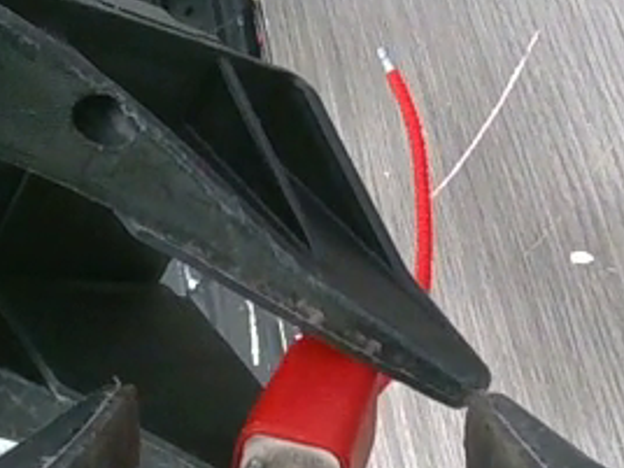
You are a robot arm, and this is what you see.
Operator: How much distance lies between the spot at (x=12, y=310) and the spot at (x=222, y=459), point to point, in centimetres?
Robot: approx 4.8 cm
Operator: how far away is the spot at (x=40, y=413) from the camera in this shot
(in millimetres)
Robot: The depth is 161 mm.
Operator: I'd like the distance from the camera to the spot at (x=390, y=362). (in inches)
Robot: 6.0 in, roughly.
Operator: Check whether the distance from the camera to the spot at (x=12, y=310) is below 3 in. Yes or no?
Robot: No
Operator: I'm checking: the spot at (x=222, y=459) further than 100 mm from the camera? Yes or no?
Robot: Yes
